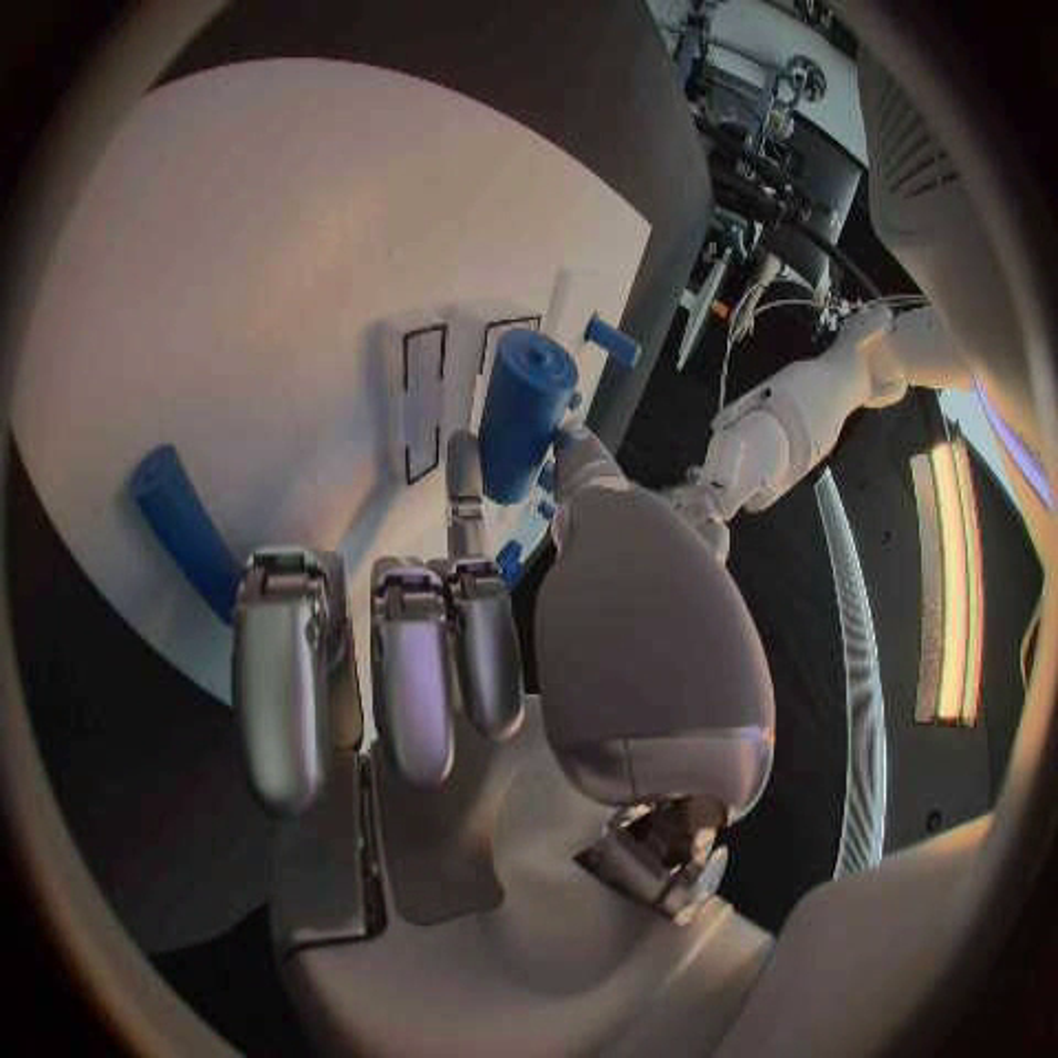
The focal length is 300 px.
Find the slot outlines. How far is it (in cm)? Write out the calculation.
Position in the image: (422, 400)
Endpoints: (424, 329), (424, 477)
Size in the image = 477 - 329 = 148 px
Physical size ≈ 5.5 cm
Distance = focal length · physical size / size in the image = 300 · 5.5 / 148 = 11.1 cm
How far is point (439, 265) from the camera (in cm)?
9.2
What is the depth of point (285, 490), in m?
0.085
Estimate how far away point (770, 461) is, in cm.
27.0
